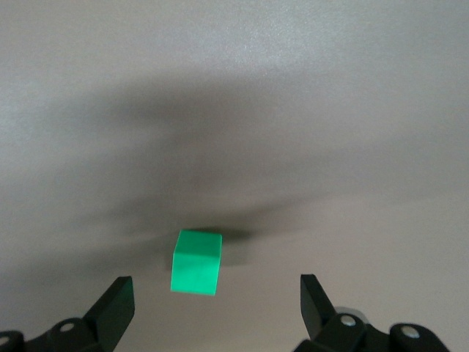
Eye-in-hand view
how far is the green cube off the gripper centerline, left or right? Answer in inches.
0.7 in to the left
Project the fingertip-to-green cube vector onto the approach axis: how long is it? Answer in inches.
about 2.4 in
